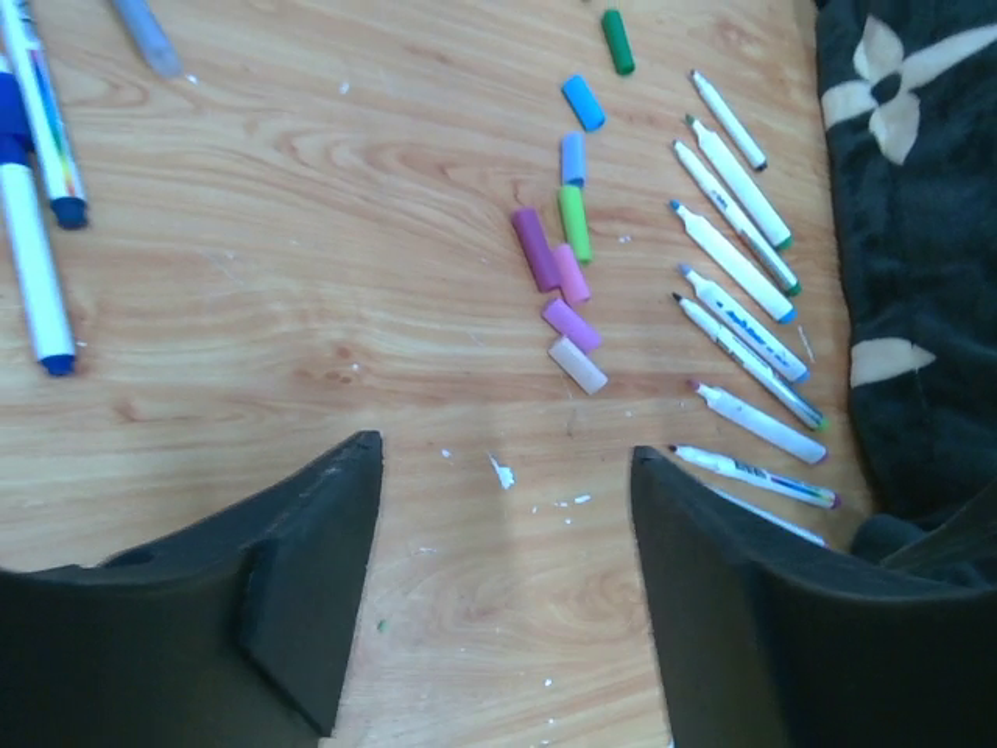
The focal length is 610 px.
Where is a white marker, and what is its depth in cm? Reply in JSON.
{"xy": [701, 229], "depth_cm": 37.0}
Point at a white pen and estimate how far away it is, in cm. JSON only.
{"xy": [718, 334], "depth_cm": 35.1}
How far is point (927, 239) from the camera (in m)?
0.406
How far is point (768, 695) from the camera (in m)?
0.070
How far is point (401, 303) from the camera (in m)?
0.263
